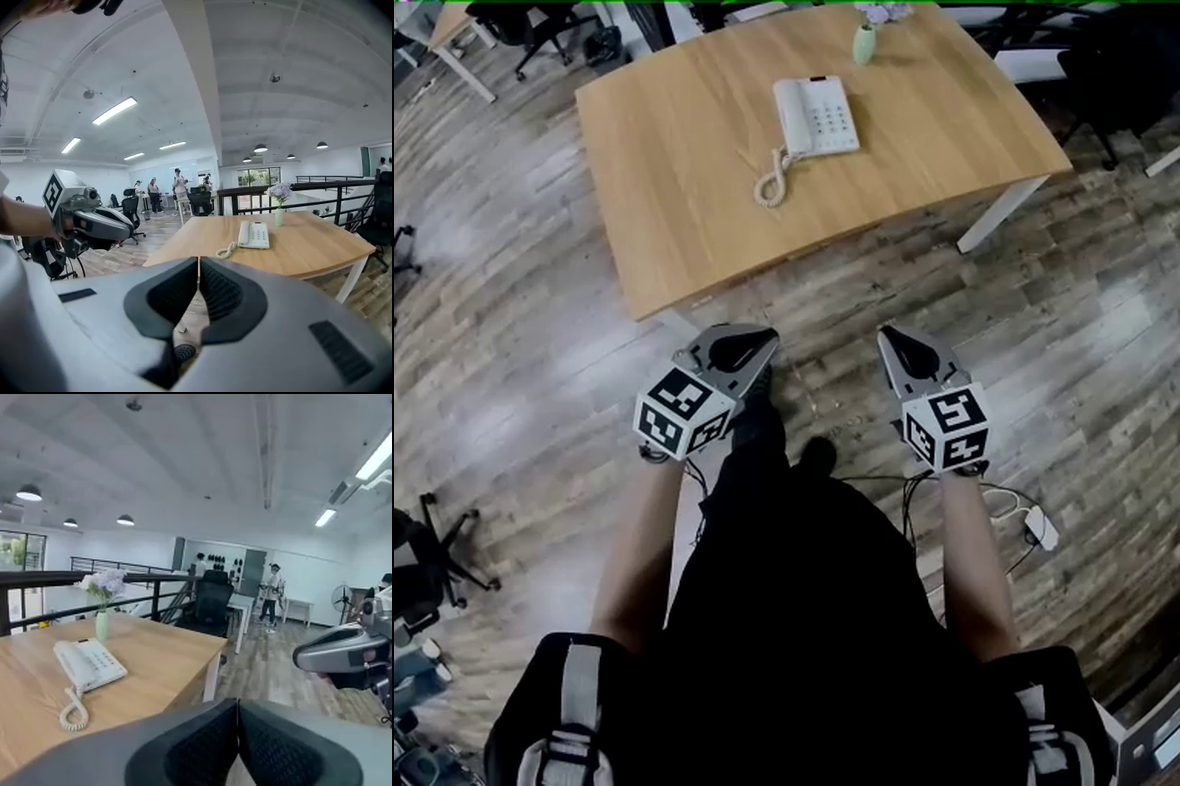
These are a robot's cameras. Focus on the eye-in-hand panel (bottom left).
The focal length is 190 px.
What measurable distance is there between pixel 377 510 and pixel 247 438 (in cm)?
320.3

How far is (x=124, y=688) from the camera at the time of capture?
52.9 cm

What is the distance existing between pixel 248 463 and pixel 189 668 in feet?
13.668

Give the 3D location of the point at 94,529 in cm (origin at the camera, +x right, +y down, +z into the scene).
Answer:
(-359.2, -213.2, 657.2)

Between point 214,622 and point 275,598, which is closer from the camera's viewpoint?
point 214,622

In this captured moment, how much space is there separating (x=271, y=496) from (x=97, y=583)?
479.4cm

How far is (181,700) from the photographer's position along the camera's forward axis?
1.816 feet

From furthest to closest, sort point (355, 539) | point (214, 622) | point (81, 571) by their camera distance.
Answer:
point (355, 539)
point (214, 622)
point (81, 571)

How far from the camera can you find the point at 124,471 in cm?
463.6

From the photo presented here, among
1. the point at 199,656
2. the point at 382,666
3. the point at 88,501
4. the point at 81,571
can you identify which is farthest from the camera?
the point at 88,501

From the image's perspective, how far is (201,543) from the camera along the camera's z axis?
6.217 m

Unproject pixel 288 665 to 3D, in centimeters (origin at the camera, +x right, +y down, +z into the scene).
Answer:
(128.8, 108.3, 239.2)

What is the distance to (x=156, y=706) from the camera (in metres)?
0.469

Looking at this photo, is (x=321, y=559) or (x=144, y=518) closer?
(x=321, y=559)

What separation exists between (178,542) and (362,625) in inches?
248.38

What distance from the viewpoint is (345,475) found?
8.624 feet

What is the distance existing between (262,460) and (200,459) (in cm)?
138.5

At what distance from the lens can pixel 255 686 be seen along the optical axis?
1.869 m

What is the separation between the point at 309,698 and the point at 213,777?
2217 mm

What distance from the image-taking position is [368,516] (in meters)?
3.377

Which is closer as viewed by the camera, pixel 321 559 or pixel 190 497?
pixel 321 559

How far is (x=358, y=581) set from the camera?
396.5 centimetres

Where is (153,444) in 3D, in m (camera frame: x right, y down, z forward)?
(-0.964, -2.947, 3.512)
